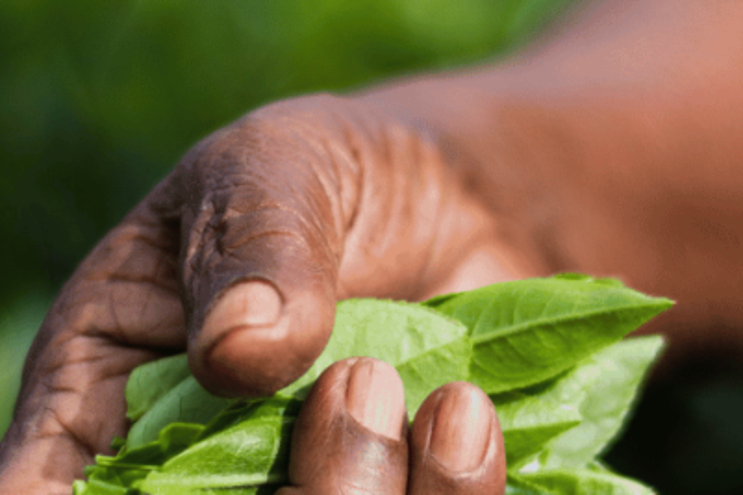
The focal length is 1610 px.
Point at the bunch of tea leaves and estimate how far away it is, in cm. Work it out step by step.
Location: (430, 349)
Opposite edges: (88, 469), (651, 360)
Span in pixels = √((651 − 88)² + (469 − 360)²) = 573 px
Actual span ≈ 9.5 cm
Depth = focal length × actual span / span in pixels = 1610 × 9.5 / 573 = 26.7 cm
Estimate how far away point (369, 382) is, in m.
0.248
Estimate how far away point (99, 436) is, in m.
0.271
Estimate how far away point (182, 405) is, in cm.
26.4
